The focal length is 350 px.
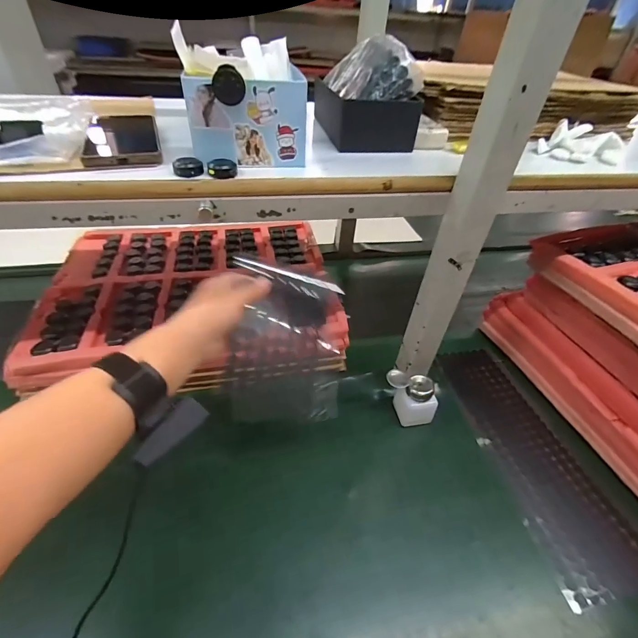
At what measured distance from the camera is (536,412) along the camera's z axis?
585 millimetres

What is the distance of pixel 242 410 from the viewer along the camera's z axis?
1.799 ft

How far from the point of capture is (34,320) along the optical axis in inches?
21.97

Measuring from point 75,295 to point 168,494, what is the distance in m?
0.373

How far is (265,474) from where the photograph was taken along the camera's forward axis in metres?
0.530

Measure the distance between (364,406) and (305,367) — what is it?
0.658 ft

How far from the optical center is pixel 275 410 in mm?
567

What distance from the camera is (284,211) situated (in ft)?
1.270

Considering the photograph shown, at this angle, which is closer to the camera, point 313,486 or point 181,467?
point 181,467

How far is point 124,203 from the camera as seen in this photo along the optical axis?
14.00 inches

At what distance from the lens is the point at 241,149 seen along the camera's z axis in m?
0.372

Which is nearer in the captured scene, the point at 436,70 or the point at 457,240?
the point at 457,240

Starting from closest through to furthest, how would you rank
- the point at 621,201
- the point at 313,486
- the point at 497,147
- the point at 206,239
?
the point at 497,147 → the point at 313,486 → the point at 206,239 → the point at 621,201

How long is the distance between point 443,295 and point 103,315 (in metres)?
0.518

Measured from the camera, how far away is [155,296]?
0.608 metres

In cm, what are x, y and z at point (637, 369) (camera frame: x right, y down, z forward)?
(44.7, 7.1, 49.3)

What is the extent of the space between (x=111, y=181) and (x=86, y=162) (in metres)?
0.038

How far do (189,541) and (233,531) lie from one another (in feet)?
0.191

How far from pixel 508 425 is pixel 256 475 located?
0.419 metres

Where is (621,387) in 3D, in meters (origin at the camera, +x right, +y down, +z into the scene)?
(0.441, 0.099, 0.510)

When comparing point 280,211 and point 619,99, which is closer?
point 280,211

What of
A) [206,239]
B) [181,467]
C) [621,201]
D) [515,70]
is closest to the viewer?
[515,70]

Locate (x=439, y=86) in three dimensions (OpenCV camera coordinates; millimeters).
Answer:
(167, -322, 485)
